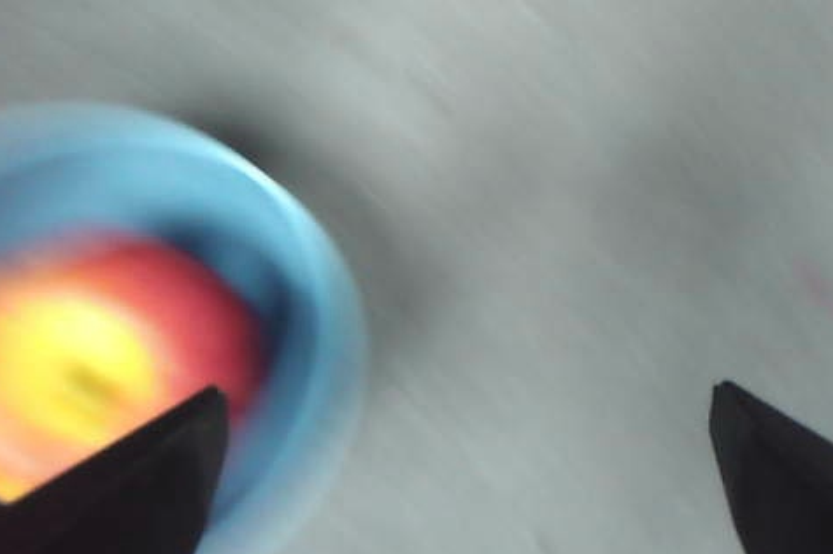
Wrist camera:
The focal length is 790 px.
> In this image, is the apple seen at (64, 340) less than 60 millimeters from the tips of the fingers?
no
